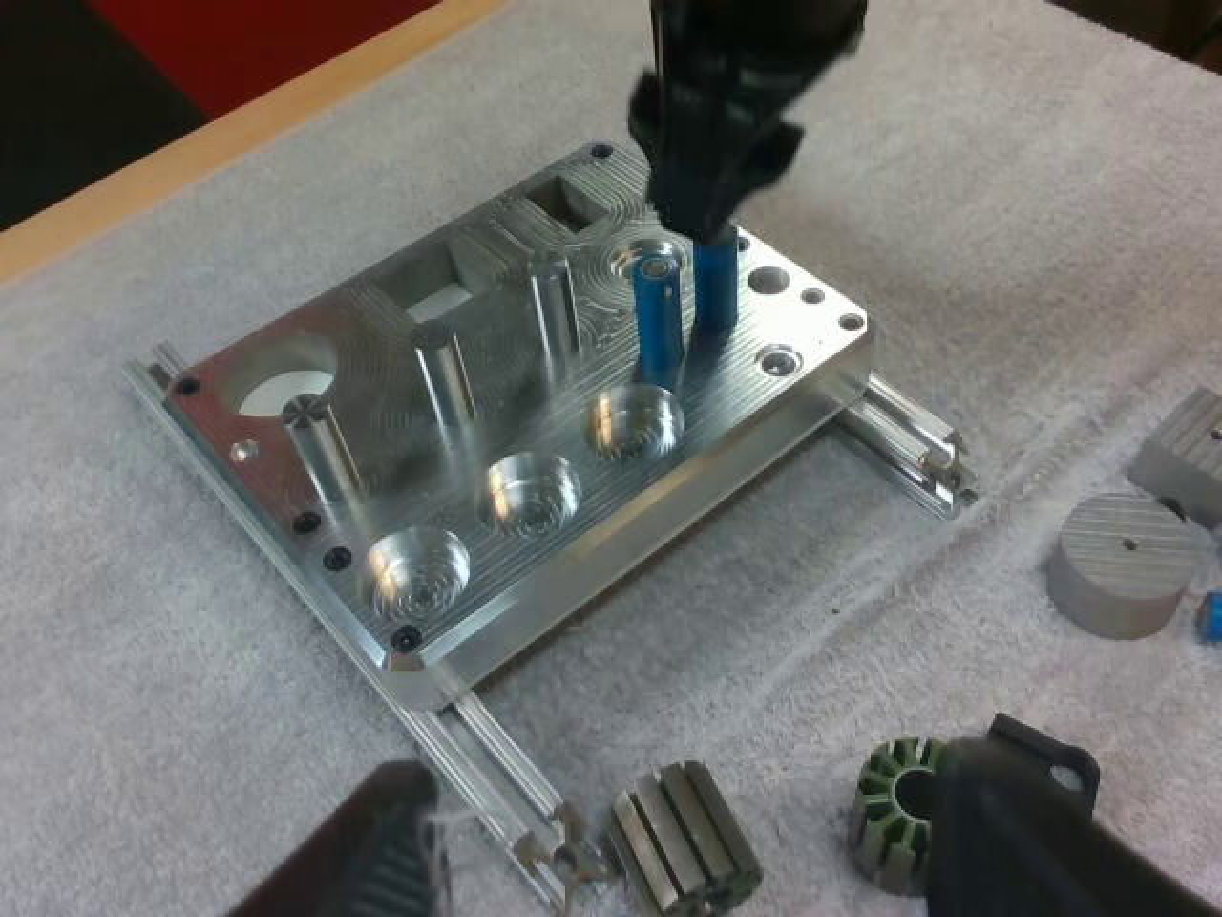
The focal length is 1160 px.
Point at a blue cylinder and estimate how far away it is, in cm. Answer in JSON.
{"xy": [655, 276], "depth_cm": 44.0}
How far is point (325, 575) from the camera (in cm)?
42.2
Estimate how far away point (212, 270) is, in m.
0.614
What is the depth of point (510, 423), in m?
0.460
